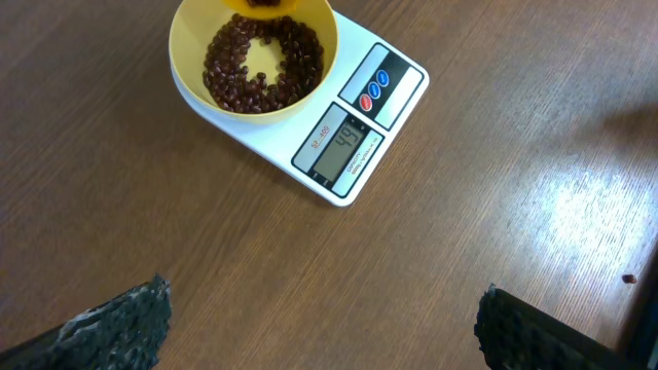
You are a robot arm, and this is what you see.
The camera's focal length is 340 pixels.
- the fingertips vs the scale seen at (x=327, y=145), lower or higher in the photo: Lower
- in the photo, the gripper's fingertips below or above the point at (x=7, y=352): Above
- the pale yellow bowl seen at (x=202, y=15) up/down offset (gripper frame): Up by 0.08 m
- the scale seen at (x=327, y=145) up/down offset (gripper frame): Down by 0.02 m
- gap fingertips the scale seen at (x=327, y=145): 0.20 m
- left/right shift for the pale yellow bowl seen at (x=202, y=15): Left by 0.10 m
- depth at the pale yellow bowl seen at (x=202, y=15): 0.26 m
